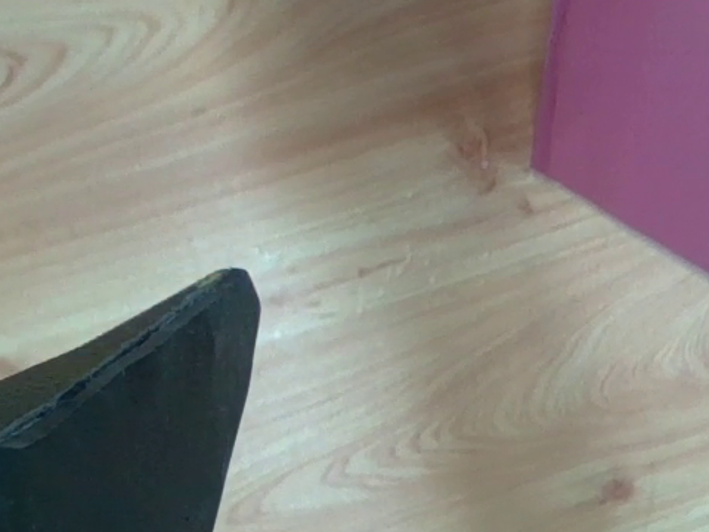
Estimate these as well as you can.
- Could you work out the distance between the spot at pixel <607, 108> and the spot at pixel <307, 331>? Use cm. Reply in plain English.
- It's about 17.6 cm.
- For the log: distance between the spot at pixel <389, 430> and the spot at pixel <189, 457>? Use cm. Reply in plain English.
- That's roughly 31.3 cm.
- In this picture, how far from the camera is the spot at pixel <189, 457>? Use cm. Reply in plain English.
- Estimated at 12.9 cm.
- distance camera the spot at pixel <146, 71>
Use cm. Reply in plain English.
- It's 40.2 cm away.
